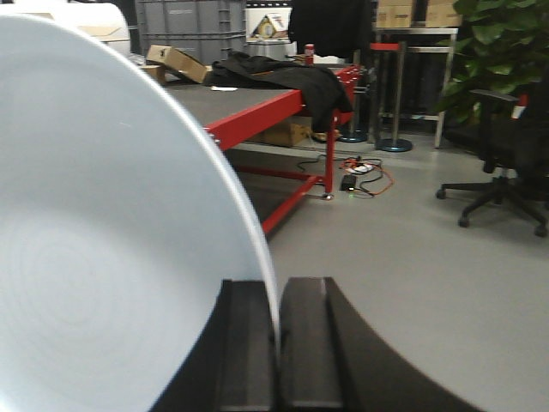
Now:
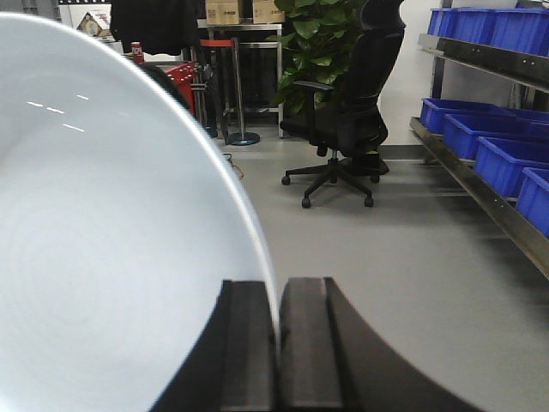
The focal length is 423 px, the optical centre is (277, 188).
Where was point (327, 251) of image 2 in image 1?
[482, 278]
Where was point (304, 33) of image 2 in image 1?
[484, 39]
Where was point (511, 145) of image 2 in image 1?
out of view
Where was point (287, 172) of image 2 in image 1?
[444, 185]
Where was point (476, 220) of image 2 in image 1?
out of view
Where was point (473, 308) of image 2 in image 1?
out of view
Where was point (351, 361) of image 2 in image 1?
on the gripper
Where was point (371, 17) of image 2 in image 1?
out of view
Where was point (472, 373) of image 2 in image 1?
out of view
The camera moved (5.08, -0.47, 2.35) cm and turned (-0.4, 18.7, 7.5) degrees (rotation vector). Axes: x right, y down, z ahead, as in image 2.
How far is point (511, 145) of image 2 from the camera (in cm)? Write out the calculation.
In image 1: out of view, so can't triangulate
Depth by eye ≈ 202.3 cm
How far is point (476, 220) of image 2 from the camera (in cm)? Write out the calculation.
In image 1: out of view, so can't triangulate
Depth by eye ≈ 239.1 cm
